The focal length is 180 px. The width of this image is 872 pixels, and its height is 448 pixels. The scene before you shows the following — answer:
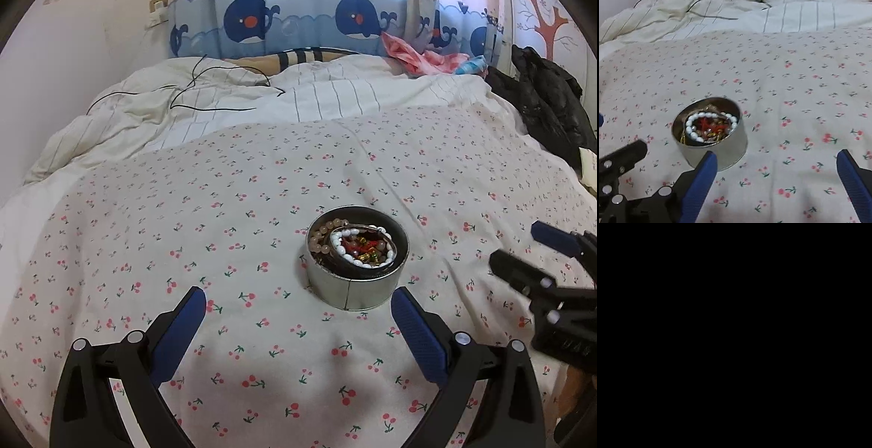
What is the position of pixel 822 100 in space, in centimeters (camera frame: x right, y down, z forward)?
(13.5, -1.7, 26.6)

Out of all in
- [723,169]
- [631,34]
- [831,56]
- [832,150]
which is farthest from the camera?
[631,34]

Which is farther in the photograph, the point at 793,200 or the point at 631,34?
the point at 631,34

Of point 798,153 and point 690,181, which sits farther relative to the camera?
point 798,153

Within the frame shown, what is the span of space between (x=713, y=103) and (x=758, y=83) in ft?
0.346

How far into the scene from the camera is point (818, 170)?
0.587 feet

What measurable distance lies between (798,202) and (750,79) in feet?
0.831

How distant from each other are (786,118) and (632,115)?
0.305m

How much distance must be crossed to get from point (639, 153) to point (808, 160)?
17.5cm

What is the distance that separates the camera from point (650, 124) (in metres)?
0.315

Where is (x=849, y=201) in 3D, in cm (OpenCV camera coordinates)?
(11.6, 9.9, 15.1)

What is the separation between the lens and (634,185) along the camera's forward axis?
0.231 m

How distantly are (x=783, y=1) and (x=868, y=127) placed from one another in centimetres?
67.6

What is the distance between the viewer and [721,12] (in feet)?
2.244

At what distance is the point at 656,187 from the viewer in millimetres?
221

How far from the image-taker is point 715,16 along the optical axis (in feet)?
2.218

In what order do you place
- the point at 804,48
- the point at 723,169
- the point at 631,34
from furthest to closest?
the point at 631,34 → the point at 804,48 → the point at 723,169

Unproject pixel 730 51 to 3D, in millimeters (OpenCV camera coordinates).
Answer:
(-16, -150, 446)

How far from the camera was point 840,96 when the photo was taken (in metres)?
0.261

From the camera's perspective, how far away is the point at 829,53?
0.348 metres

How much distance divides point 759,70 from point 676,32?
477 millimetres

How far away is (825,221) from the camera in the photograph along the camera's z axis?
14.5 centimetres

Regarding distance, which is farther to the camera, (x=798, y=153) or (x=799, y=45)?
(x=799, y=45)
